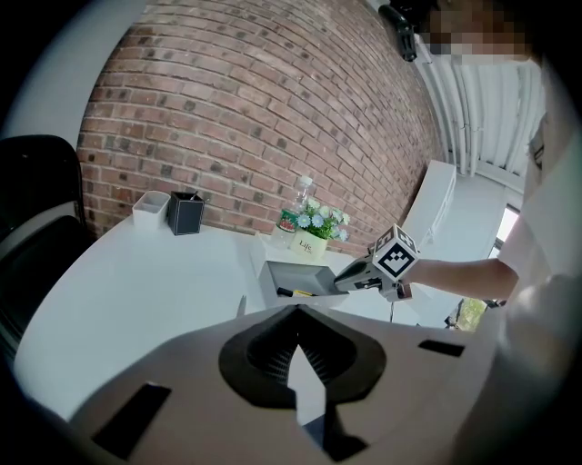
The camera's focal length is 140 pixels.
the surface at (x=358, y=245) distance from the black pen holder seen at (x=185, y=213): 1102 mm
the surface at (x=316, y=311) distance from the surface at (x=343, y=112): 788 mm
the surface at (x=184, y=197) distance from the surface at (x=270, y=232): 387 mm
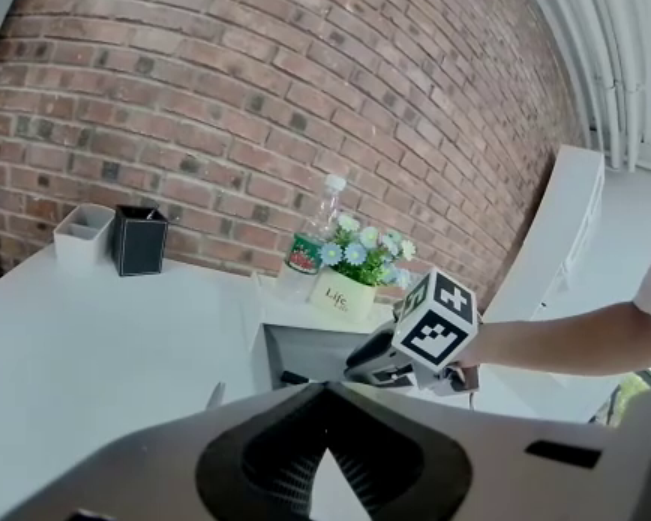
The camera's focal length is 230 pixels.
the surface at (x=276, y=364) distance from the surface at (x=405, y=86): 748 mm
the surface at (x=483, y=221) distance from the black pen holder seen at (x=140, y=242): 1202 mm
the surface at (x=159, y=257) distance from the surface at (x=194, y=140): 260 mm
